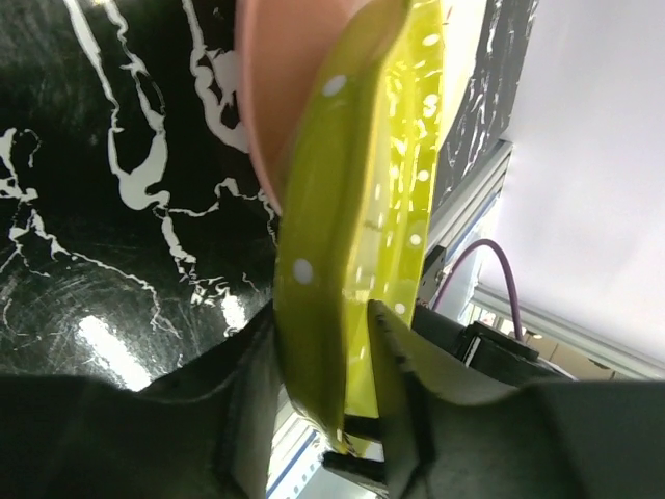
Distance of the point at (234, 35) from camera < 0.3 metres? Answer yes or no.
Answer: yes
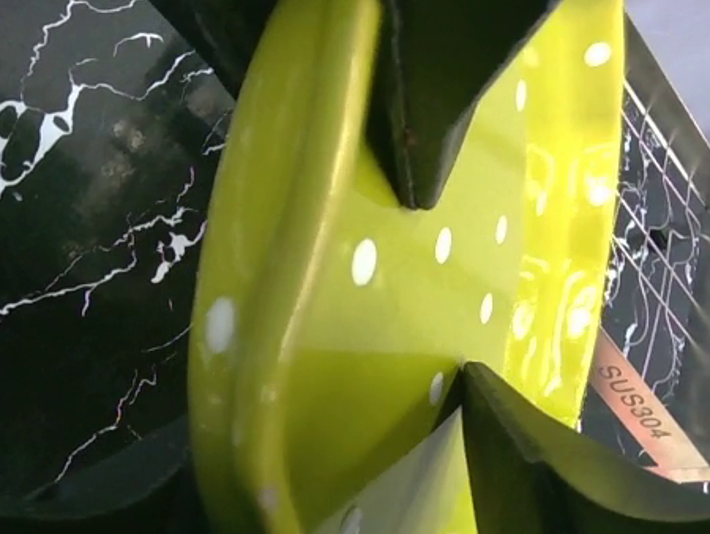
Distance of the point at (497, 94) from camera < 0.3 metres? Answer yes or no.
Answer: yes
